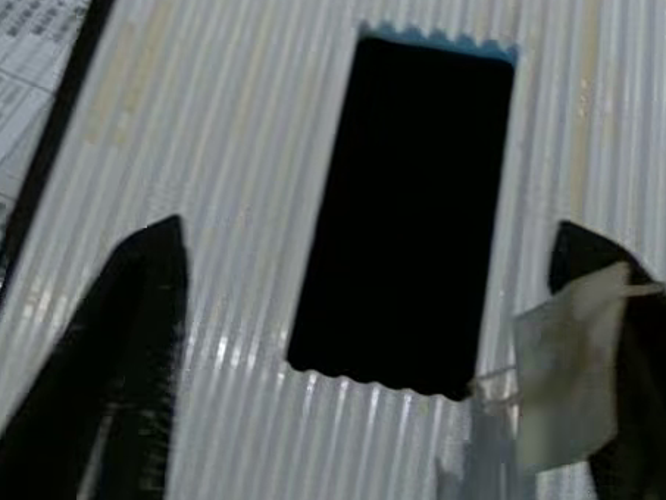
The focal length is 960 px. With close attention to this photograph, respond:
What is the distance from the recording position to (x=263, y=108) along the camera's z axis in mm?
173

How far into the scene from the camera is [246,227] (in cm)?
16.1

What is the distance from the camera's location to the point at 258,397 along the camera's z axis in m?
0.15

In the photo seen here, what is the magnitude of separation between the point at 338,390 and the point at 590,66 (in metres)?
0.08

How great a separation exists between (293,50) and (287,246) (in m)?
0.04

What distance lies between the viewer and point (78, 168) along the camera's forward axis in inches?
6.44

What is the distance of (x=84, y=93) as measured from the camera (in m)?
0.17

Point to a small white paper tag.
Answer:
(568,368)

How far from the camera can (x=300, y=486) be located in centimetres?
14.0

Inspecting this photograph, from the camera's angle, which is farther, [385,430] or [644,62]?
[644,62]

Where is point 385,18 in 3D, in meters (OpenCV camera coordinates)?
(0.010, -0.044, 0.184)

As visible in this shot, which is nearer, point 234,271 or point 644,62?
point 234,271

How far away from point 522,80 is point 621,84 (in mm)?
18

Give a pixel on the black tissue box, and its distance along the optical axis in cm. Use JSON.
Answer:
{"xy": [230, 140], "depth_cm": 17.0}

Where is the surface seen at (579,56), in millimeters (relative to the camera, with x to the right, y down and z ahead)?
(46, -36, 181)

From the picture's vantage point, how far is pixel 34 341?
5.85 inches

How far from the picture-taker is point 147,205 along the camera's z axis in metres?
0.16

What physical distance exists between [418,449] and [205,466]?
3.2 centimetres
